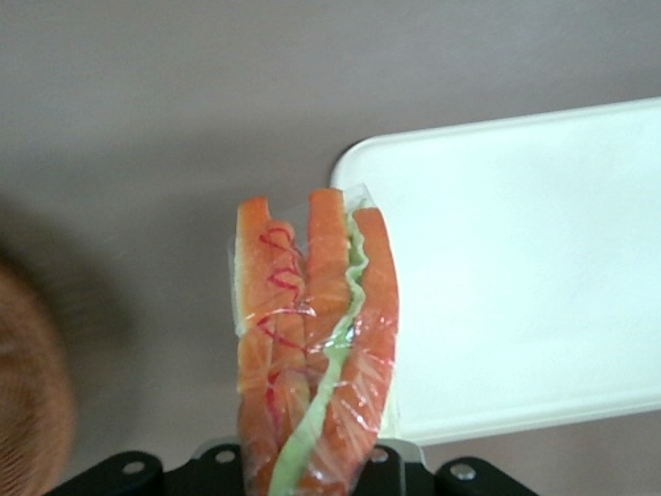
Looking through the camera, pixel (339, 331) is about 131 mm away.
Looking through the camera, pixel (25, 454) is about 421 mm away.
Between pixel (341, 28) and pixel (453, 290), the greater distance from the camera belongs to pixel (453, 290).
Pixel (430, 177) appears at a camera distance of 374 mm.
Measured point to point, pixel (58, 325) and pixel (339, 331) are 360 mm apart.
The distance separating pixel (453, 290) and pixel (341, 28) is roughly 212 mm.
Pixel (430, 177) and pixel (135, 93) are 215 mm apart.
